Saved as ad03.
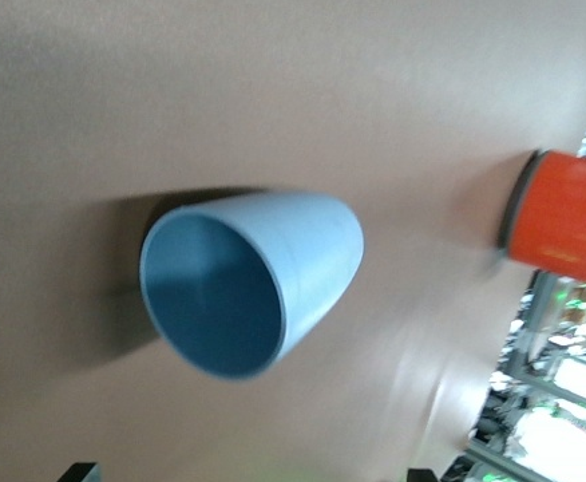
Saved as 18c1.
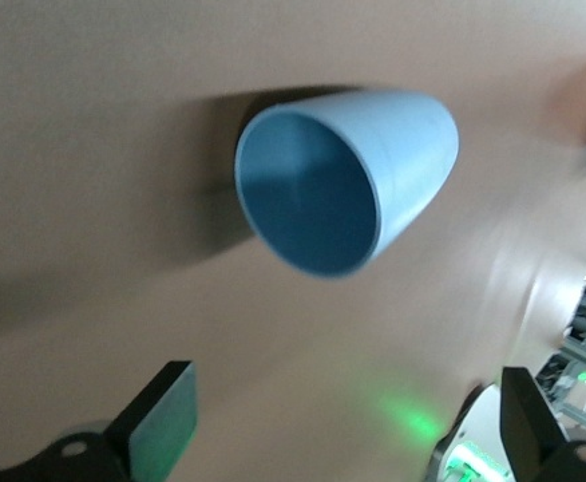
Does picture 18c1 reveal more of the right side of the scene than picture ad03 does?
no
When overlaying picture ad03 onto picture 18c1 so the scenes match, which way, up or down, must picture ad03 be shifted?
up
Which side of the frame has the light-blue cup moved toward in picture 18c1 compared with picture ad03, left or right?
right
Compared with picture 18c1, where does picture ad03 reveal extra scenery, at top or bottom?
top
